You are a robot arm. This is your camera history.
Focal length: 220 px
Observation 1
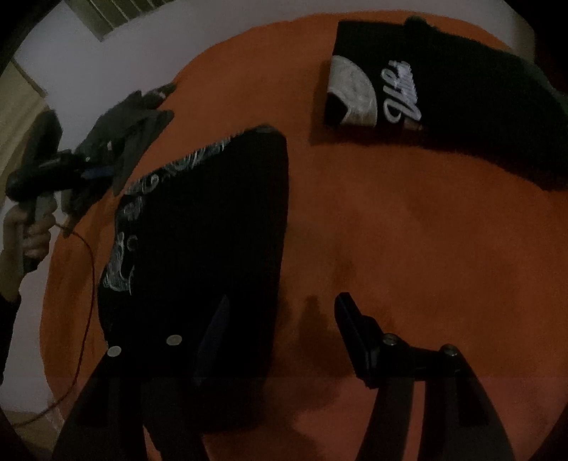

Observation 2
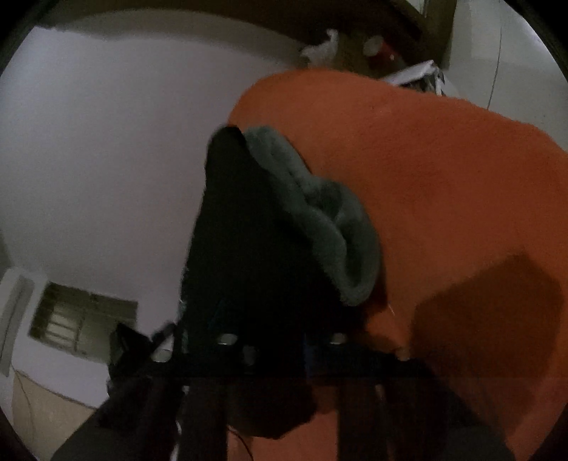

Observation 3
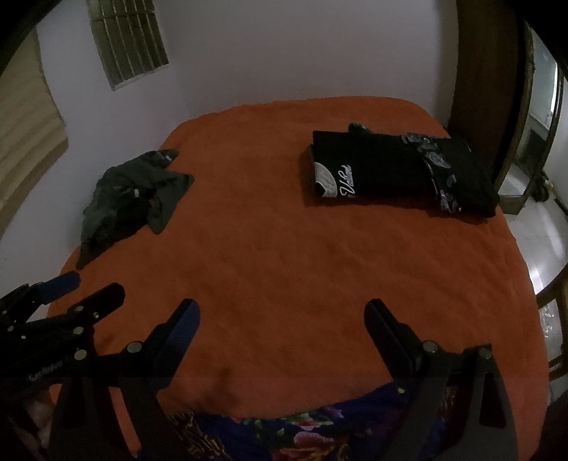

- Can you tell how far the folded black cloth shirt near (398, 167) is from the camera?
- about 528 mm
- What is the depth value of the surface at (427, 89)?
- about 1009 mm
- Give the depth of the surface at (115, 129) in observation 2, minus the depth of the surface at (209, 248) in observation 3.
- 234 mm
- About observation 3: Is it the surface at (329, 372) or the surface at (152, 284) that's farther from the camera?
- the surface at (152, 284)
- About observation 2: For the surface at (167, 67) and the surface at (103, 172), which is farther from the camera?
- the surface at (103, 172)
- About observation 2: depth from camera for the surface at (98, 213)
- about 944 mm
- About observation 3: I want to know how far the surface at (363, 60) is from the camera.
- about 940 mm
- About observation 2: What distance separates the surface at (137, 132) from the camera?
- about 836 mm
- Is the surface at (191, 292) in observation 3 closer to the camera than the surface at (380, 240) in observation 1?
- nope
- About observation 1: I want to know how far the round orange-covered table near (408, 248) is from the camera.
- about 172 mm
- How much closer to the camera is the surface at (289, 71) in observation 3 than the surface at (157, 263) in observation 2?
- 257 mm
